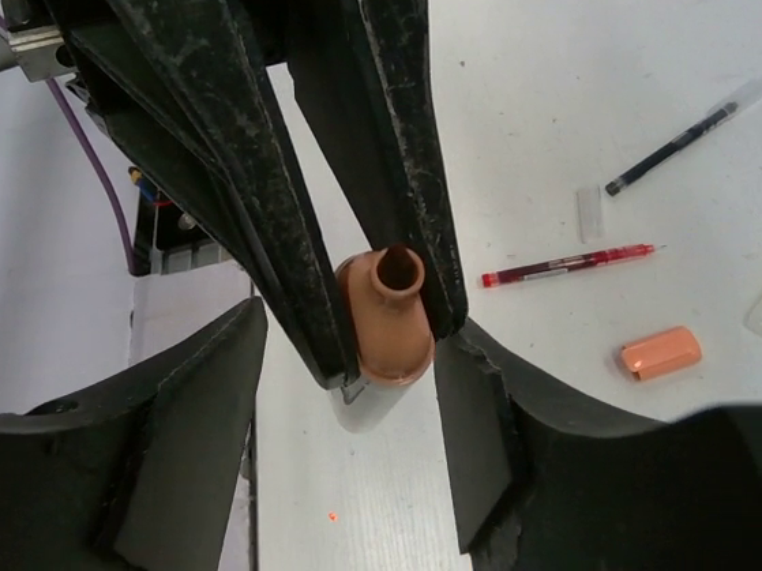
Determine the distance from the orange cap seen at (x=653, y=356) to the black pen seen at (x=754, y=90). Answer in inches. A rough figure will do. 9 in
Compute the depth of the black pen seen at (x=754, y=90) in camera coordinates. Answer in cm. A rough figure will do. 39 cm
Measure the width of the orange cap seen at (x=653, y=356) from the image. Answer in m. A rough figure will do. 0.02 m
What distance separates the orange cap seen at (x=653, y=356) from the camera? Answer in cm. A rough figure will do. 32 cm
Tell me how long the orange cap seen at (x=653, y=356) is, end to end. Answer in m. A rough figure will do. 0.04 m
